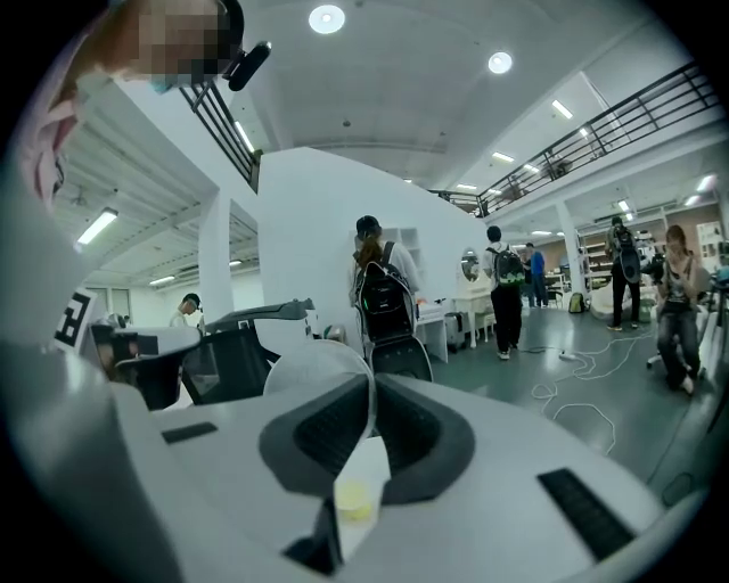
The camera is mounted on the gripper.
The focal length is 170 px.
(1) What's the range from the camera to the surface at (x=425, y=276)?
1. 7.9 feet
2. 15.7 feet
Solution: 1
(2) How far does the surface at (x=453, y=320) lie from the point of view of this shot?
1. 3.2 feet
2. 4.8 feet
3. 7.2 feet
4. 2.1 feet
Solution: 3
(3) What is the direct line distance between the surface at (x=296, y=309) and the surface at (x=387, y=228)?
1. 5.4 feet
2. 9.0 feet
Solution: 1
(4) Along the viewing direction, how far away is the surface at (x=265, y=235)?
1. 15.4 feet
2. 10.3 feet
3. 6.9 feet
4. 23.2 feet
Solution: 3
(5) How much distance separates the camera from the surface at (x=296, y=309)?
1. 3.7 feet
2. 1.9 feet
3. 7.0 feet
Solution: 1
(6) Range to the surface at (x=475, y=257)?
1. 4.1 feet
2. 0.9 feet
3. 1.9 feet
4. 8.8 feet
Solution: 4
